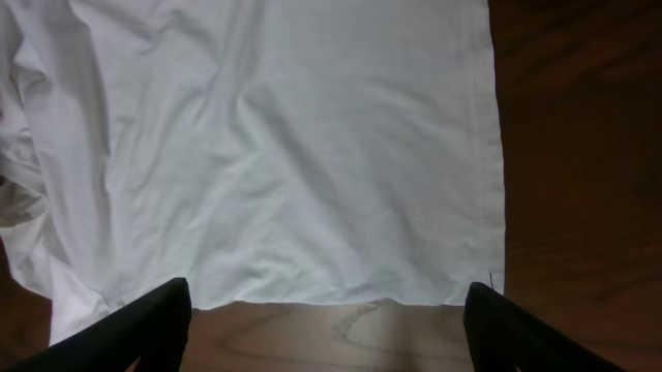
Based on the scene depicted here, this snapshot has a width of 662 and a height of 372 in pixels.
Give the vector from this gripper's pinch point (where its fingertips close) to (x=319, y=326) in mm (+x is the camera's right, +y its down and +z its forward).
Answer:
(-9, 109, 244)

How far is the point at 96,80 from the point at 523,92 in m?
0.403

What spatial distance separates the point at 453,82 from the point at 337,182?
128 millimetres

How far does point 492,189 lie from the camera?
27.8cm

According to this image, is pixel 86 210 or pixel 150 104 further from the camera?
pixel 86 210

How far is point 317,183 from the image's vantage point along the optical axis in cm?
31.1

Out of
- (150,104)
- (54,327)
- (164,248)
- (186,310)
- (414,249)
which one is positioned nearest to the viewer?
(186,310)

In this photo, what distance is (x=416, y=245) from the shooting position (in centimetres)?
30.1

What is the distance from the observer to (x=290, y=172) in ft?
1.034

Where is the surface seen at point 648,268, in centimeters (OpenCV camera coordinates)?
(25.2, 6.6, 26.2)

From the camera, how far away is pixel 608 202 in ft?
0.851

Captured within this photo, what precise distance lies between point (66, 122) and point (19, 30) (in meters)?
0.105

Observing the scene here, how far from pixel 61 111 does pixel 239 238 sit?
242 mm

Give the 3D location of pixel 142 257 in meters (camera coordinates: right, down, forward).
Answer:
(-0.208, 0.082, 0.374)

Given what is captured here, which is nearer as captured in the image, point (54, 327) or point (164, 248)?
point (164, 248)

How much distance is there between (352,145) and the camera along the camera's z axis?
0.297m

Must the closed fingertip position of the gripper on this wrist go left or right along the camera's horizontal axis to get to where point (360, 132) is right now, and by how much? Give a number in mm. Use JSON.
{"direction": "right", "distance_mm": 29}

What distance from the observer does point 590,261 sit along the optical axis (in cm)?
27.1

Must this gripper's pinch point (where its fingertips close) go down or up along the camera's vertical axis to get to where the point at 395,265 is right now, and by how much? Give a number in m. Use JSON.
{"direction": "down", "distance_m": 0.039}

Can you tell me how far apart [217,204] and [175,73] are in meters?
0.133

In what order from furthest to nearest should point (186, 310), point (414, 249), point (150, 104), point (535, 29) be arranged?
point (150, 104), point (414, 249), point (535, 29), point (186, 310)

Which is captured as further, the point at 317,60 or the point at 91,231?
the point at 91,231

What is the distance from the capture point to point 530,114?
26.1cm

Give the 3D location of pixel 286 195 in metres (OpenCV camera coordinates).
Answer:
(-0.040, 0.011, 0.320)

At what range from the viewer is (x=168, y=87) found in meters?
0.327

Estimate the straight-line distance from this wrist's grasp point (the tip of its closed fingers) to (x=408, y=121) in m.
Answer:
0.218

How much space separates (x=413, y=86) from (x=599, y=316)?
24.7 centimetres
